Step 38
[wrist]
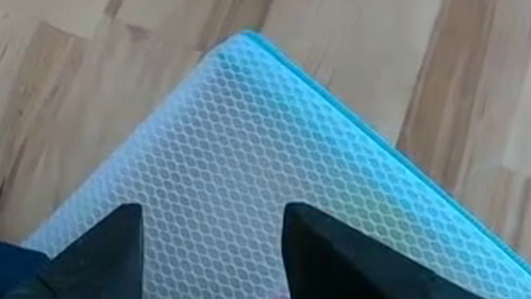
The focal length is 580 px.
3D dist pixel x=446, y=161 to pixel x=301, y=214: 6.6 in.
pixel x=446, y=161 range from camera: 10.0 in.
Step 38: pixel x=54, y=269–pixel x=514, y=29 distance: 9.7 in.
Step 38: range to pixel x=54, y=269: 2.9 in.
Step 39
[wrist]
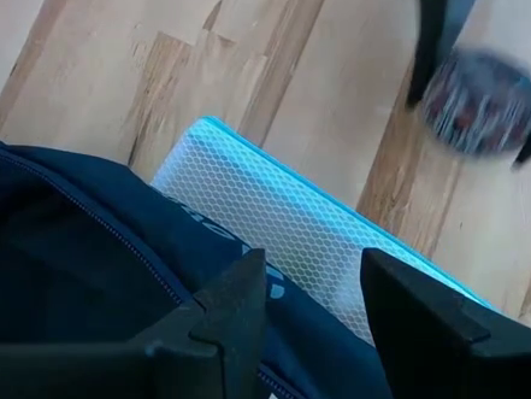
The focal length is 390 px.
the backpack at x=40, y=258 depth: 8.6 in.
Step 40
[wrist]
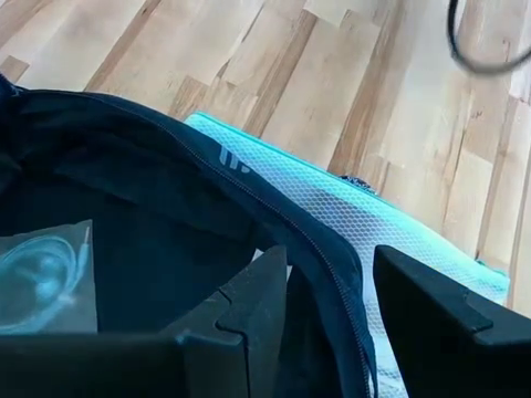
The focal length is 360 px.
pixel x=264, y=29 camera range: 14.4 in.
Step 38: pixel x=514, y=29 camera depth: 10.6 in.
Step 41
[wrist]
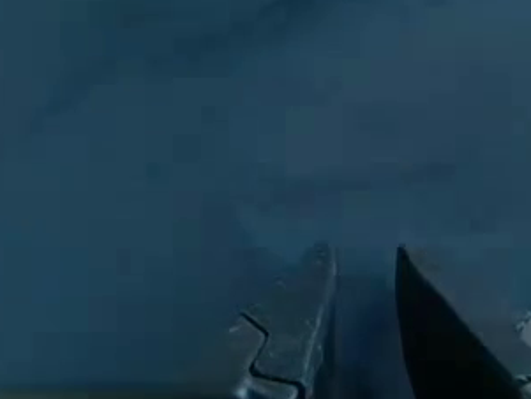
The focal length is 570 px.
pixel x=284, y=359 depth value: 2.5 in.
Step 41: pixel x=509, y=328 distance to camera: 2.7 in.
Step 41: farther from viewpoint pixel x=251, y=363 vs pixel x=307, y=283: Pixel x=307, y=283.
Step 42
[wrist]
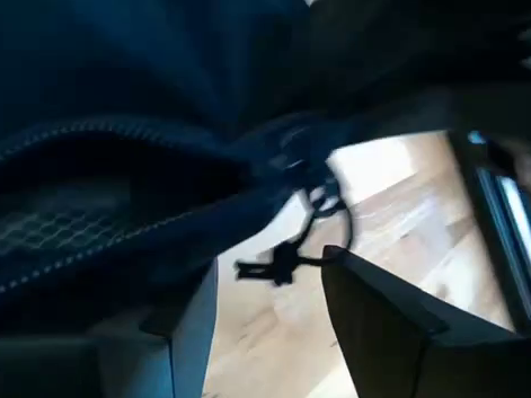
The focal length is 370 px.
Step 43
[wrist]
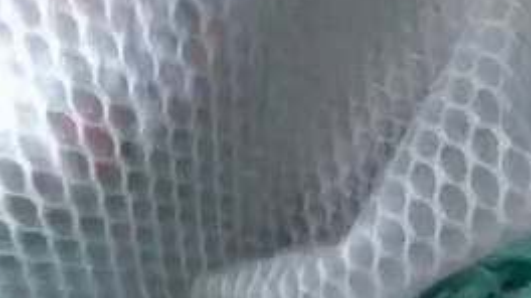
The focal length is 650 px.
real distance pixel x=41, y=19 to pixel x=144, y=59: 0.6 in.
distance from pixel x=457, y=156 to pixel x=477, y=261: 0.6 in.
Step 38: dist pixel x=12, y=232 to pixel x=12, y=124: 1.7 in.
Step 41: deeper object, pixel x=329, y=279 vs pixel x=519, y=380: Pixel x=329, y=279.
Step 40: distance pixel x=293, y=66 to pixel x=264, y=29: 1.9 in.
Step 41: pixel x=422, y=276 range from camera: 3.4 in.
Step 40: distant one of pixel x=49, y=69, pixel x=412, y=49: Pixel x=412, y=49.
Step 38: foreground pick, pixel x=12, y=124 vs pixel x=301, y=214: Pixel x=301, y=214.
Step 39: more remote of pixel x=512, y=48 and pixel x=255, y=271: Pixel x=512, y=48.
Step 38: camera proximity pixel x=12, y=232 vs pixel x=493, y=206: Pixel x=12, y=232.
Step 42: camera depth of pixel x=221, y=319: 7.3 in.
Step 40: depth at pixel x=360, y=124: 14.3 in.
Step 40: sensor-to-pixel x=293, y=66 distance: 14.3 in.
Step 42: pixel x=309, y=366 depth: 8.6 in.
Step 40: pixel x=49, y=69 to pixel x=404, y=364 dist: 13.8 in.
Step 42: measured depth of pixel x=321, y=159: 4.0 in.
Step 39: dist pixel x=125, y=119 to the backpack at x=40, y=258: 3.6 in.
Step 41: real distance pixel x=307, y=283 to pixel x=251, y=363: 1.0 in.
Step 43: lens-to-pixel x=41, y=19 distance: 3.9 in.
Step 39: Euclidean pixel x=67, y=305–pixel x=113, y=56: 5.8 in.
